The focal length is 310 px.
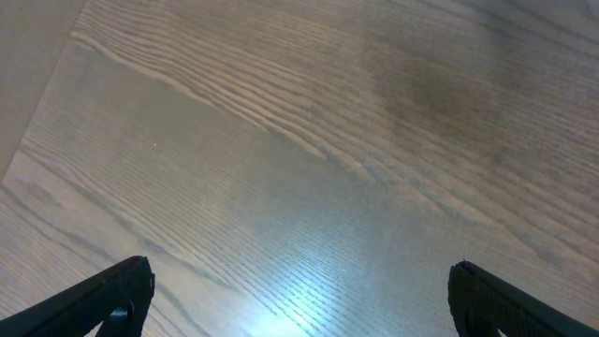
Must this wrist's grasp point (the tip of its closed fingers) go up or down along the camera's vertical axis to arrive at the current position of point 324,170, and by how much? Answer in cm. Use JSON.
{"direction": "up", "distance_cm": 3.1}

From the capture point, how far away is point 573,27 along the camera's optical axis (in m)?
0.29

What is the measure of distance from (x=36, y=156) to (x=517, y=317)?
59.6cm

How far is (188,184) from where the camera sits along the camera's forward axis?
1.252ft

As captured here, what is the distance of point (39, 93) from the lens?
468mm

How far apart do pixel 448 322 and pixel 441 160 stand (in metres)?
0.16

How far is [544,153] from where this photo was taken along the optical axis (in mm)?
285

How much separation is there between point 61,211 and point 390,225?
45.1 cm

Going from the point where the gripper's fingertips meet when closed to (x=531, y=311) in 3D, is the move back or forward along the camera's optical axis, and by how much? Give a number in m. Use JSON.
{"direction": "back", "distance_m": 0.031}

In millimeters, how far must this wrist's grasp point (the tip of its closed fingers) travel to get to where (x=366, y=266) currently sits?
241

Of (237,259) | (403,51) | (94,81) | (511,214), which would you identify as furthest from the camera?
(94,81)

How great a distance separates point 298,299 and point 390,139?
0.20m

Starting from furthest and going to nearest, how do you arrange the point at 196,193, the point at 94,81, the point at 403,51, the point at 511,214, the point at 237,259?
1. the point at 94,81
2. the point at 196,193
3. the point at 237,259
4. the point at 403,51
5. the point at 511,214

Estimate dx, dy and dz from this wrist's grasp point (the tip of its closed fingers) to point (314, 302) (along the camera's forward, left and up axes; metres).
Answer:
(0.231, -0.014, -0.110)

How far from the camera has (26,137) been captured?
0.47 m

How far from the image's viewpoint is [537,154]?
0.939ft

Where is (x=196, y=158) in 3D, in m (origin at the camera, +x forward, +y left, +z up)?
(0.383, 0.133, 0.013)

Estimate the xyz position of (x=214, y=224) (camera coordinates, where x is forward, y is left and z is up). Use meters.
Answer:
(0.366, 0.104, -0.067)

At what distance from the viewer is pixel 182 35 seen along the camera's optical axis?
41.0cm

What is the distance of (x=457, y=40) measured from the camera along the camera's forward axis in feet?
1.04

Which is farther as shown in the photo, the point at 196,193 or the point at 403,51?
the point at 196,193

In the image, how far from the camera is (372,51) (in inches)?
13.36

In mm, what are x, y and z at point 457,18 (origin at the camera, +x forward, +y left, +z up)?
(320, -165, 160)

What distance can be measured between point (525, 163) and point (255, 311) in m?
0.32

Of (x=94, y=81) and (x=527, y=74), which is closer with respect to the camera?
(x=527, y=74)

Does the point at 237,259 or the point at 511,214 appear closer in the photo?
the point at 511,214

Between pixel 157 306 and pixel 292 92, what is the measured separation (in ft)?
1.02
